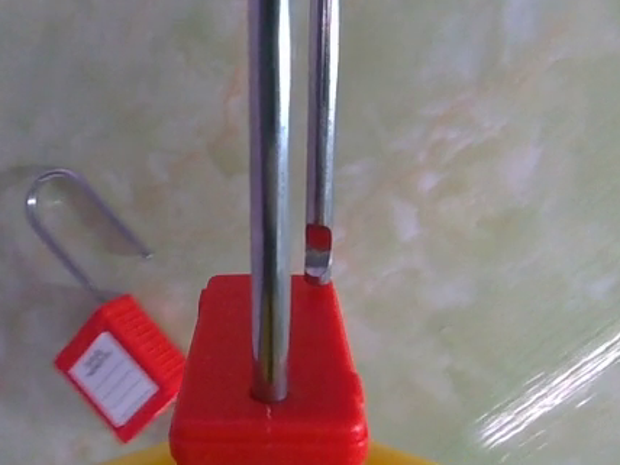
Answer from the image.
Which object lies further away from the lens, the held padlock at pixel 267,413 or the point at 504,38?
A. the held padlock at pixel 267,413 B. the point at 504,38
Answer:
B
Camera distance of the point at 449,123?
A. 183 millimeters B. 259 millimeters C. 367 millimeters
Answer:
A
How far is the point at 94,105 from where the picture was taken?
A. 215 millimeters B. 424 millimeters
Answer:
A
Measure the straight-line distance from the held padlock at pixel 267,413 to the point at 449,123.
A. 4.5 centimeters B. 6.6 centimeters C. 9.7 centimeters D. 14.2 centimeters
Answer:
D
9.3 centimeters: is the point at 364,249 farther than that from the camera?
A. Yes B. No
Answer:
A
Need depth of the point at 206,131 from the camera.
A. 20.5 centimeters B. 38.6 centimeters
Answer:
A
